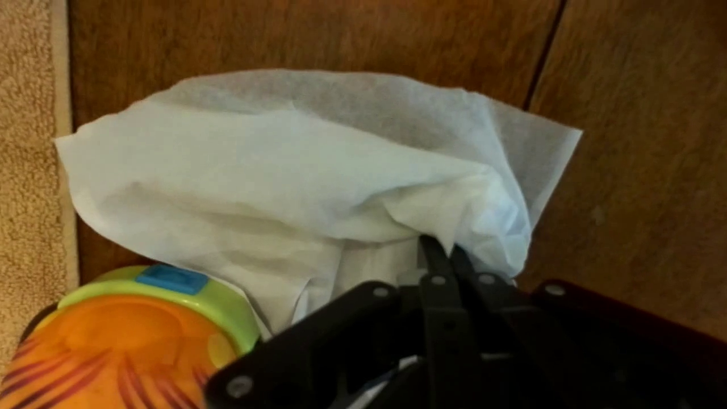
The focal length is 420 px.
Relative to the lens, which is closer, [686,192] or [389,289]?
[389,289]

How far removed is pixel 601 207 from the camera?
0.540ft

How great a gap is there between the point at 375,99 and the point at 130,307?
114 mm

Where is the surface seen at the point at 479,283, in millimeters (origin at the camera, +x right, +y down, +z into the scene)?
(34, 23, 126)

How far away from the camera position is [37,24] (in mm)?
150

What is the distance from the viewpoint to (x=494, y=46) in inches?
5.92

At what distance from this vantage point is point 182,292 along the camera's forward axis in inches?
6.13

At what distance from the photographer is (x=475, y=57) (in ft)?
0.497

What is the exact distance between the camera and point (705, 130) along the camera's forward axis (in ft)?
0.509

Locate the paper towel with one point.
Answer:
[255,164]

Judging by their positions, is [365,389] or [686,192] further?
[686,192]

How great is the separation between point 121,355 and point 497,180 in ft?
0.452

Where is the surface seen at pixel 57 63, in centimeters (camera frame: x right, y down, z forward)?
(-11.4, -5.3, 15.4)

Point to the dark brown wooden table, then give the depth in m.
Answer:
(630,227), 0.166 m

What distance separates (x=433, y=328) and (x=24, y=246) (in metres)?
0.174

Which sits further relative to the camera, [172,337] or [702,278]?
[702,278]

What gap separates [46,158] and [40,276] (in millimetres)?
52

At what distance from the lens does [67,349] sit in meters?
0.134

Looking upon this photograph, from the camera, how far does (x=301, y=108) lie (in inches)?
5.98
